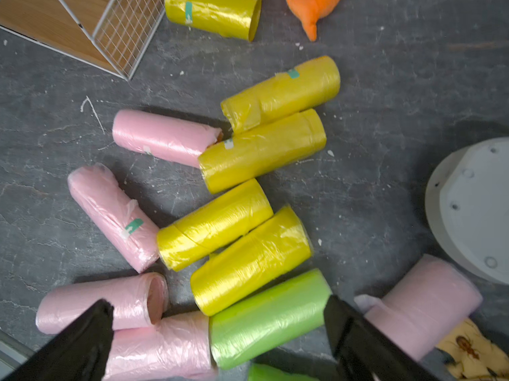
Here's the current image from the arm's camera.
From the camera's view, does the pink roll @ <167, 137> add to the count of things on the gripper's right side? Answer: No
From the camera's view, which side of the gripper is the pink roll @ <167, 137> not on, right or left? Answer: Right
